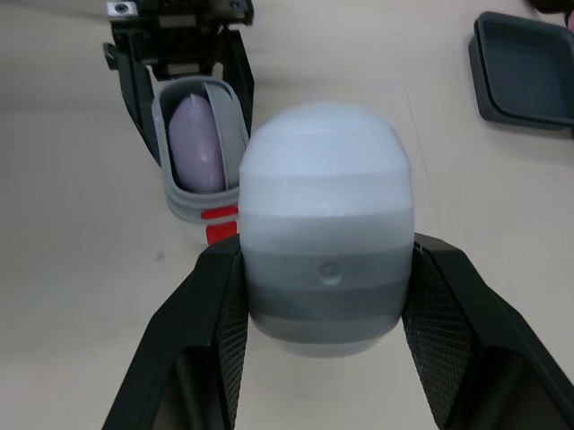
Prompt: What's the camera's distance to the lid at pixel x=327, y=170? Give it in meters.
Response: From the lens, the lid at pixel x=327, y=170 is about 0.077 m away.

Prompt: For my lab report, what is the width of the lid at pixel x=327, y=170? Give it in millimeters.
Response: The physical width of the lid at pixel x=327, y=170 comes out to 40 mm.

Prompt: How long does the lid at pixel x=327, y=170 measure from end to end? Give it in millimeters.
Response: Measured along its longest side, the lid at pixel x=327, y=170 is about 58 mm.

